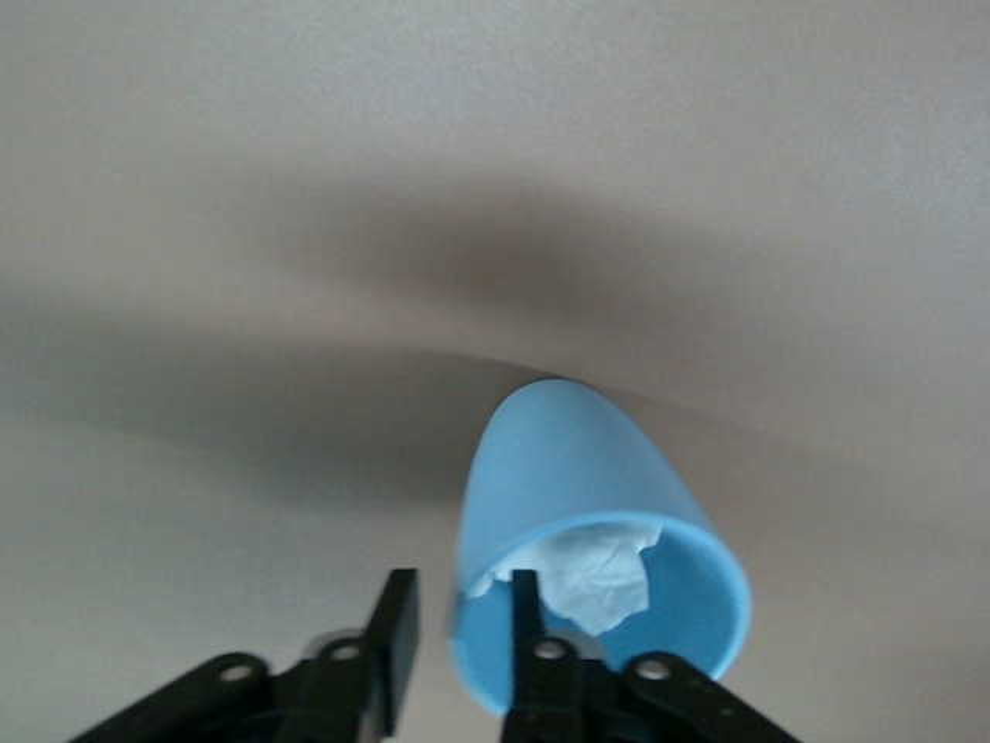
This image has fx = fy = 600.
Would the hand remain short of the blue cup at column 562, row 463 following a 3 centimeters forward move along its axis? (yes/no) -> No
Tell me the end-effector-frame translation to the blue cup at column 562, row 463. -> Right by 0.028 meters, up by 0.036 meters and forward by 0.014 meters
